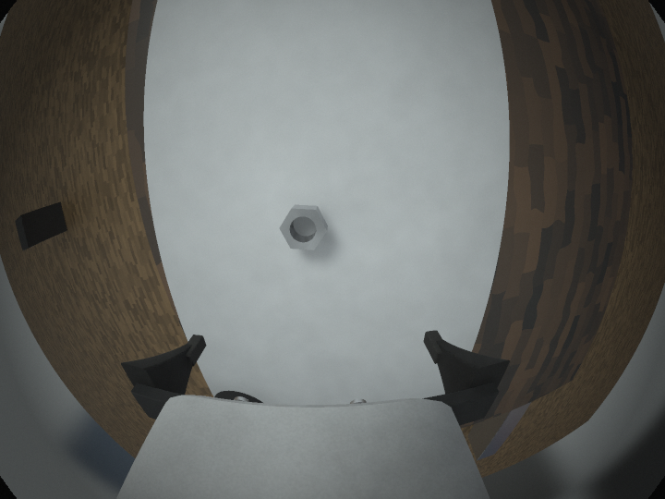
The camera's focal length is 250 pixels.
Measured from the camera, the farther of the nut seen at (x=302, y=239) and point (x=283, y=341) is point (x=283, y=341).
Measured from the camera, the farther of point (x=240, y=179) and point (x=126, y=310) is point (x=126, y=310).
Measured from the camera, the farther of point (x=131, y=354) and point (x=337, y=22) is point (x=131, y=354).
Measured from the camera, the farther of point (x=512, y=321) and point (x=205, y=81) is point (x=512, y=321).
